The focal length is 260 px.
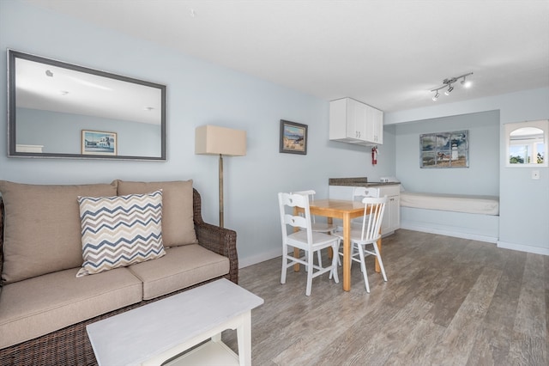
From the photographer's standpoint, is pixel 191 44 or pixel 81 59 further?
pixel 191 44

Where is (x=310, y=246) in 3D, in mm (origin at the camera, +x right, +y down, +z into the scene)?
(331, 586, 2395)

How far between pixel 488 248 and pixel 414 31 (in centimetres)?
346

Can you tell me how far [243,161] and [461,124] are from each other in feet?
16.0

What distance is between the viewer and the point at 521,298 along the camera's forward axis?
2297 mm

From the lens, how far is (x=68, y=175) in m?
1.96

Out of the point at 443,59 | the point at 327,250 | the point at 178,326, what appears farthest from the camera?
the point at 327,250

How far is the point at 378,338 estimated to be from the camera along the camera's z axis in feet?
5.75

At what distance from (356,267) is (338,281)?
0.54m

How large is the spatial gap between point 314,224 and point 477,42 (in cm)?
237

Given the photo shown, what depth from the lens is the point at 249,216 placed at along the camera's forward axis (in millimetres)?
3121

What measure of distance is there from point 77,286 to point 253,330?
3.70 ft

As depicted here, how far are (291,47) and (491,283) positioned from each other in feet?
10.2

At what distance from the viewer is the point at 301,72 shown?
3041 millimetres

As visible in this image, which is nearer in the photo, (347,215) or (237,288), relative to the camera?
(237,288)

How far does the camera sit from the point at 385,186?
14.7ft

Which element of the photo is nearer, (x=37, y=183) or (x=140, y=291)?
(x=140, y=291)

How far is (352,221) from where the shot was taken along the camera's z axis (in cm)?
412

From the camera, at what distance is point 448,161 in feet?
18.2

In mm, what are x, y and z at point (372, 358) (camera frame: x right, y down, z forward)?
(597, 1067, 1567)

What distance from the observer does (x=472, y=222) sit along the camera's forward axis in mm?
4402

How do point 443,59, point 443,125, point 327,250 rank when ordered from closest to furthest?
point 443,59 < point 327,250 < point 443,125

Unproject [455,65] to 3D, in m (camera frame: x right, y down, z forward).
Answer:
(1.98, -1.28, 2.81)
